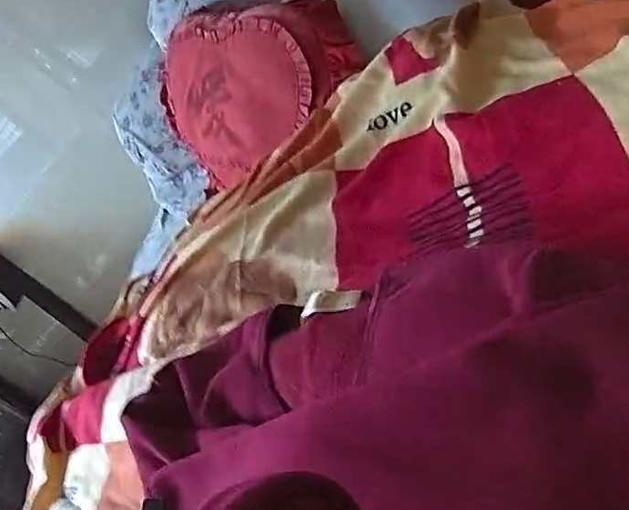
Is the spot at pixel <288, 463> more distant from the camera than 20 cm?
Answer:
Yes.
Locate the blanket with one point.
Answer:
<593, 94>
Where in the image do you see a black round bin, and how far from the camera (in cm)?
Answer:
I can't see the black round bin here.
